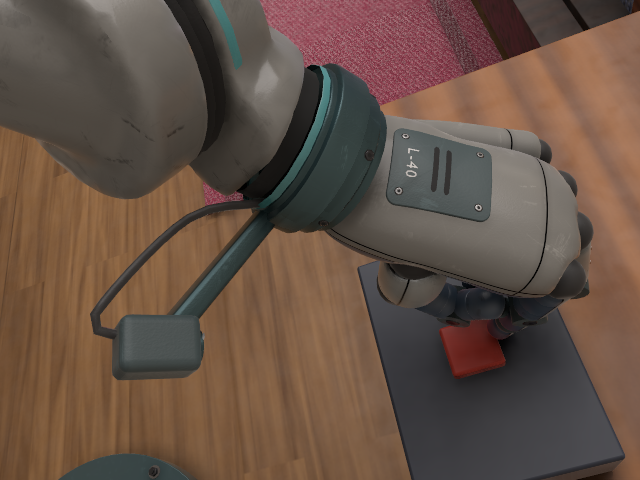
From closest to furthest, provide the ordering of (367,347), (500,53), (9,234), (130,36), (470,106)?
(130,36)
(470,106)
(367,347)
(500,53)
(9,234)

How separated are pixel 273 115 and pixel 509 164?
100 mm

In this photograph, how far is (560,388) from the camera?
285mm

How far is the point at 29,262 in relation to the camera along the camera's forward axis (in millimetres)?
1615

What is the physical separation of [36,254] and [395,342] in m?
1.554

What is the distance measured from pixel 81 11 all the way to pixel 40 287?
1.590 meters

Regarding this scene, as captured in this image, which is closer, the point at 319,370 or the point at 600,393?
the point at 600,393

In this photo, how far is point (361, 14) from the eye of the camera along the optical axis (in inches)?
65.79

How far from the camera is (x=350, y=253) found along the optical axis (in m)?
1.316

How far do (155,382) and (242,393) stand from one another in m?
0.224

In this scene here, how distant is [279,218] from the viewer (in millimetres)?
204

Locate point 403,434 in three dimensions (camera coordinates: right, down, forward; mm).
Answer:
(44, 101, 297)

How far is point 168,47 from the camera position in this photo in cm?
15.5

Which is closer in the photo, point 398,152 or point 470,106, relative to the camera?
point 398,152

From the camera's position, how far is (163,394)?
1286 mm

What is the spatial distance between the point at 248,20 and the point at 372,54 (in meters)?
1.482

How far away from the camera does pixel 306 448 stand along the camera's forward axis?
3.717 feet

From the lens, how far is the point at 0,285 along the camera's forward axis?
1606 mm

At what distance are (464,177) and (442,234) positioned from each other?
2.4 cm

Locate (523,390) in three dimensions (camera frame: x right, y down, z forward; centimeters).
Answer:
(10.4, 7.7, 29.0)

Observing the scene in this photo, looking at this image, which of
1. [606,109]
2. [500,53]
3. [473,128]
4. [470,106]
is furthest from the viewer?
[500,53]

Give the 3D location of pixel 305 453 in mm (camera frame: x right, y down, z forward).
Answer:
(-29, 424, 1129)

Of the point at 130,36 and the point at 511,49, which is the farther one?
the point at 511,49
